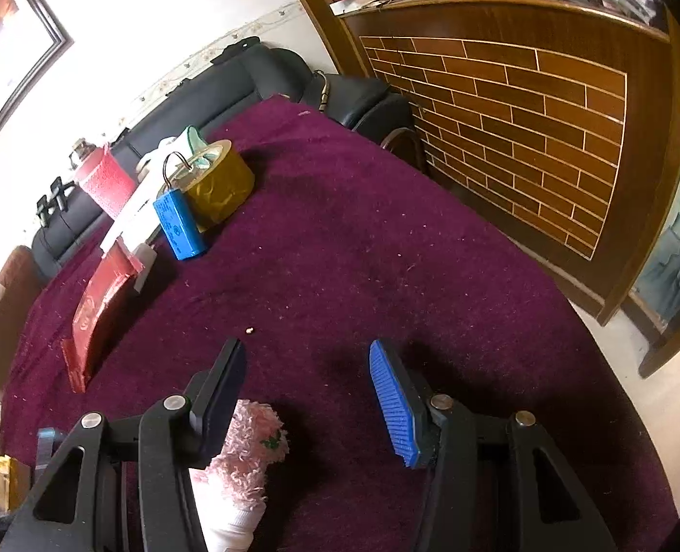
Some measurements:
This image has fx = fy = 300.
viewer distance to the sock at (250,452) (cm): 10
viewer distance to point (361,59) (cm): 102
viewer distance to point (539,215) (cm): 69
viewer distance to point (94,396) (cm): 20
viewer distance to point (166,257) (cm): 28
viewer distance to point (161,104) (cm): 108
